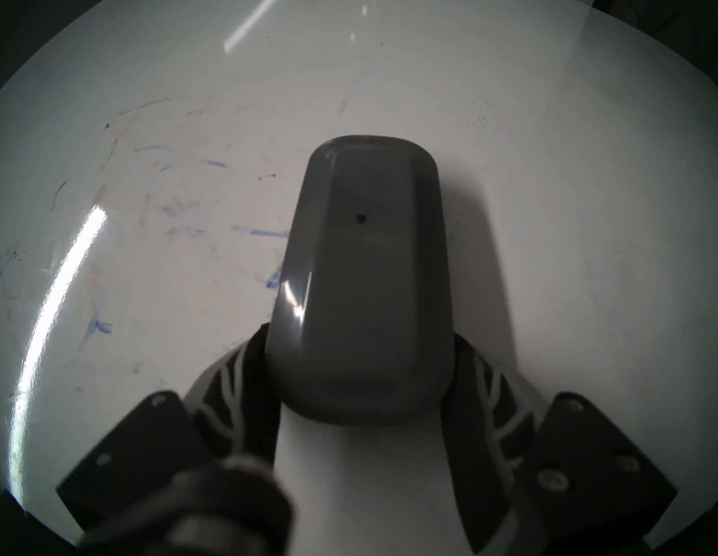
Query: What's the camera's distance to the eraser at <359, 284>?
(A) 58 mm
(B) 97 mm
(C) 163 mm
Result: (B)
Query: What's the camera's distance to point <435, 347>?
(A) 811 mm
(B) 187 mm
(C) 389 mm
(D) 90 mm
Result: (D)
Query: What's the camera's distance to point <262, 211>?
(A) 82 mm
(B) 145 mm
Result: (B)
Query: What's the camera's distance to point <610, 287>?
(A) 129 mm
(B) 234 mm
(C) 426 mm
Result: (A)
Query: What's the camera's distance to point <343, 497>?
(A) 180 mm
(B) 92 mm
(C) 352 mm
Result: (B)
